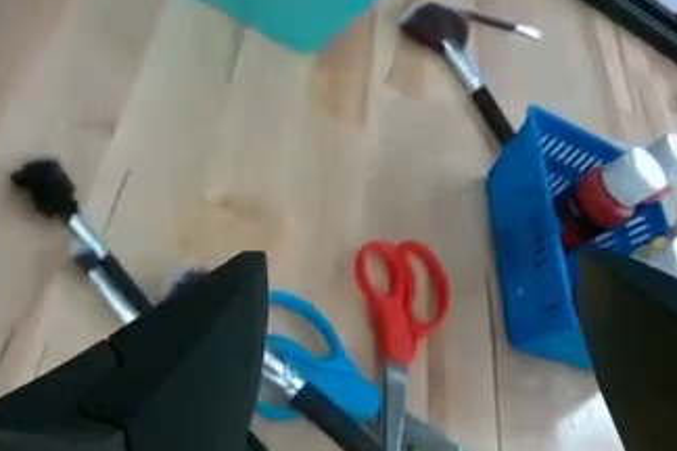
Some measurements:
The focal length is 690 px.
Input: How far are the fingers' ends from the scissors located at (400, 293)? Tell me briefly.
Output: 24 centimeters away.
